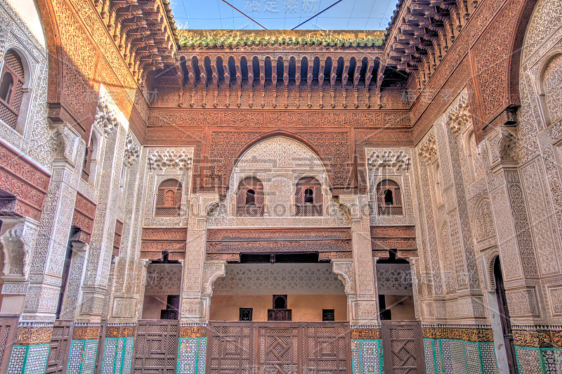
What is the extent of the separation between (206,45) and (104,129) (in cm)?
244

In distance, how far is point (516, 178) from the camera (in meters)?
4.34

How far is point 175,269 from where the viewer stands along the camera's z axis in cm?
778

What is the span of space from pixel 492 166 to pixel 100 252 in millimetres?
5136

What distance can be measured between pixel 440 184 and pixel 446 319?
2103 mm

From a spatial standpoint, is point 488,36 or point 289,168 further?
point 289,168

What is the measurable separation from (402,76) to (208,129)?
154 inches

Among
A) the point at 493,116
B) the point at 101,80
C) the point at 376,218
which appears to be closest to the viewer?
the point at 493,116

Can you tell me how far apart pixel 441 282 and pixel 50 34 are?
6.26 meters

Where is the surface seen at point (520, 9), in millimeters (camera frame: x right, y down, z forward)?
(2633, -1952, 4285)

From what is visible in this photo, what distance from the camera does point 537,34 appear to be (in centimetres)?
420

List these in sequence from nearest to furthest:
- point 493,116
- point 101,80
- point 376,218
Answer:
point 493,116, point 101,80, point 376,218

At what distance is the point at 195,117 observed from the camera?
7.37 metres

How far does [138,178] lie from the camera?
6.80 metres

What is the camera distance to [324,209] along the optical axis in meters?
6.95

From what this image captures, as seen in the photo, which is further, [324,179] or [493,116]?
[324,179]

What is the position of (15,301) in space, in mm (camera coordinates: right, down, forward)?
(-2650, 1148, 3891)

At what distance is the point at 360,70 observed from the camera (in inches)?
294

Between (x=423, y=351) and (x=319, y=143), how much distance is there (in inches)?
153

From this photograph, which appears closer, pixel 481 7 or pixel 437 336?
pixel 481 7

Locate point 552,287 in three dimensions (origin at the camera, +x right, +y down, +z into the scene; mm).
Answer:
(2651, 984, 3801)

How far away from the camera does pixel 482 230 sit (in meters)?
5.18

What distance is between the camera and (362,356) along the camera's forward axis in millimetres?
6035
